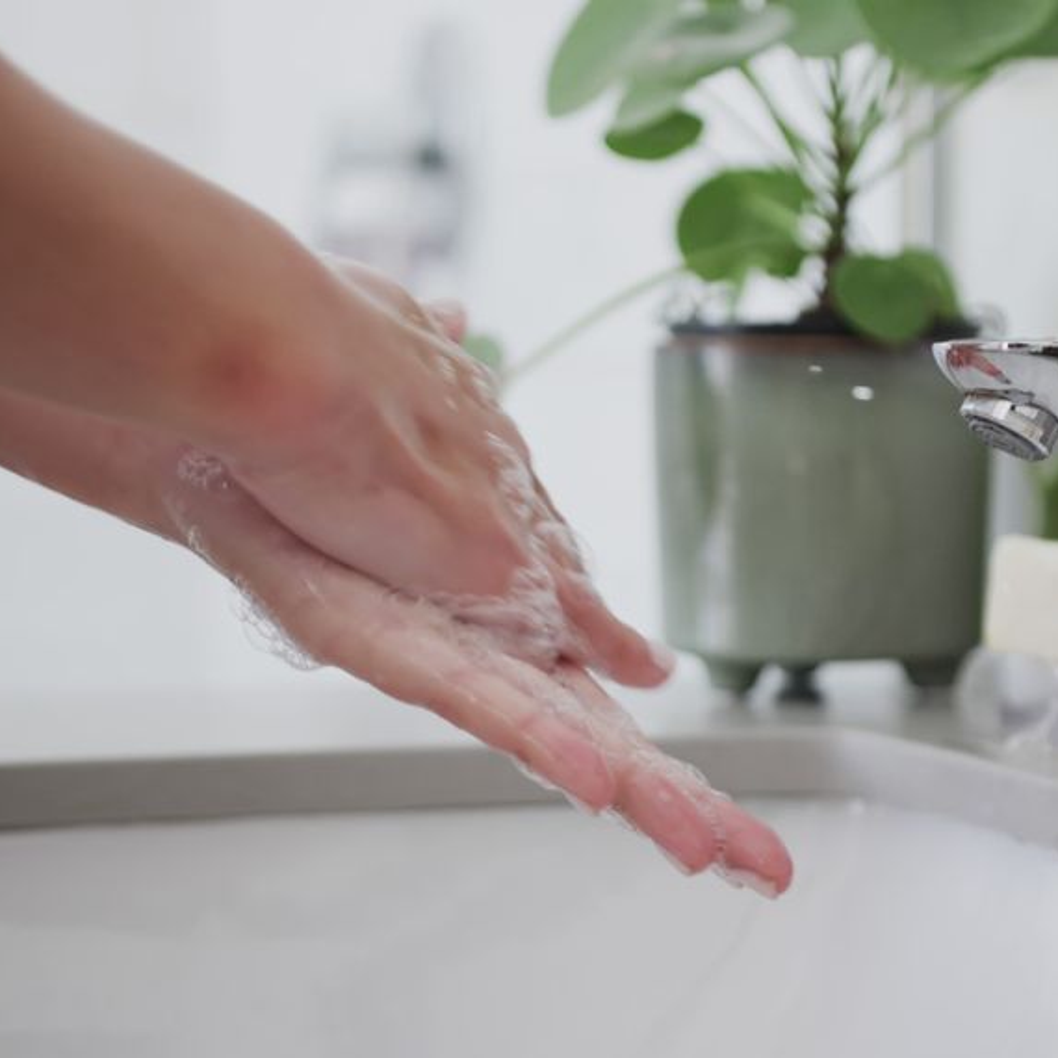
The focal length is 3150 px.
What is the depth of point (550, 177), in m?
1.165
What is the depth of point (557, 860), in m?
0.823
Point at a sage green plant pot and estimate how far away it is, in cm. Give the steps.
Location: (813, 505)
Edges: (706, 329), (927, 682)
Size in the image = √((927 − 706)² + (682 − 329)²) = 416 px
Real size ≈ 12.2 cm
Depth = focal length × real size / size in the image = 3150 × 12.2 / 416 = 92.4 cm
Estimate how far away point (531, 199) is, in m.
1.167
